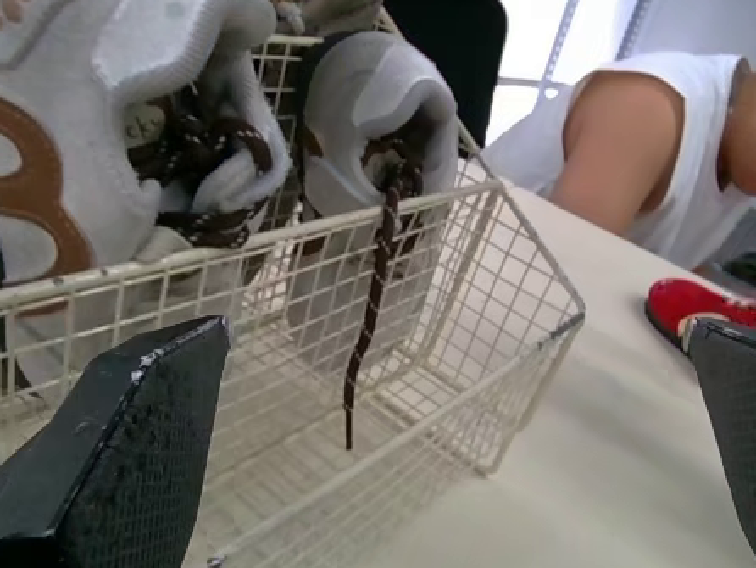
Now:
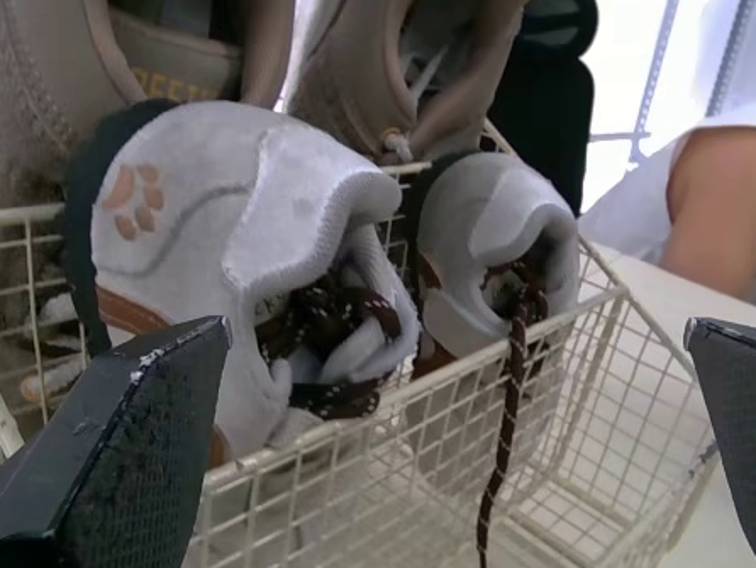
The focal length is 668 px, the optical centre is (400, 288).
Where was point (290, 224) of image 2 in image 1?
[162, 25]
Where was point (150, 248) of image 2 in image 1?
[16, 39]
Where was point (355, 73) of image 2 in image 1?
out of view
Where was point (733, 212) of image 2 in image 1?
[620, 155]
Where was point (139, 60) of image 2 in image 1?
out of view
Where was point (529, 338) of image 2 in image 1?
[402, 209]
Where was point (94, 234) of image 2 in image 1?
out of view
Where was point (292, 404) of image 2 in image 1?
[161, 222]
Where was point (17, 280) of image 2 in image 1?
out of view
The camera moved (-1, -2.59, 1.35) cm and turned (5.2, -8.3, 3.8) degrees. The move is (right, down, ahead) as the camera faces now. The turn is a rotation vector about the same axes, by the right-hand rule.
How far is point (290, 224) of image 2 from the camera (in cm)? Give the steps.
In image 1: (162, 25)
Lens distortion: small
Without the rotation = (162, 25) rotated by (-5.2, 8.3, -3.8) degrees = (258, 114)
Parallax in y = 114 - 224 = -110 px
Pixels from centre = 114 - 288 = -174 px
Depth = (focal length * move down - pixels from centre * move ahead) / parallax = (668 * (-2.59) - (-174) * 1.35) / (-110) = (-1730.12 - (-234.9)) / (-110) = -1495.22 / (-110) = 13.6 cm
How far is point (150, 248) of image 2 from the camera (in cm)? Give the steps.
In image 1: (16, 39)
Lens distortion: small
Without the rotation = (16, 39) rotated by (-5.2, 8.3, -3.8) degrees = (132, 141)
Parallax in y = 141 - 248 = -107 px
Pixels from centre = 141 - 288 = -147 px
Depth = (focal length * move down - pixels from centre * move ahead) / parallax = (668 * (-2.59) - (-147) * 1.35) / (-107) = (-1730.12 - (-198.45)) / (-107) = -1531.67 / (-107) = 14.3 cm
